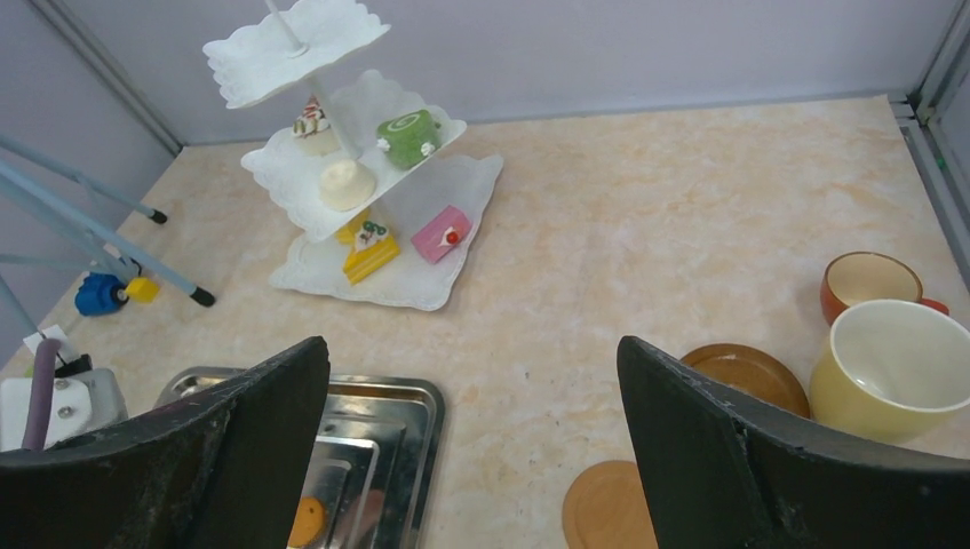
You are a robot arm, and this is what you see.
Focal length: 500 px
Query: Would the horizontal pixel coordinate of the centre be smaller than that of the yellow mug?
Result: Yes
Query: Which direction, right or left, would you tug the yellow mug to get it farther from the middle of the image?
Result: Right
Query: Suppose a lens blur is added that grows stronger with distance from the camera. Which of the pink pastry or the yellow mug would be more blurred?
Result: The pink pastry
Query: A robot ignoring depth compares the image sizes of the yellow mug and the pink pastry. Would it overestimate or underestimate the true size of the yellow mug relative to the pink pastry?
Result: Overestimate
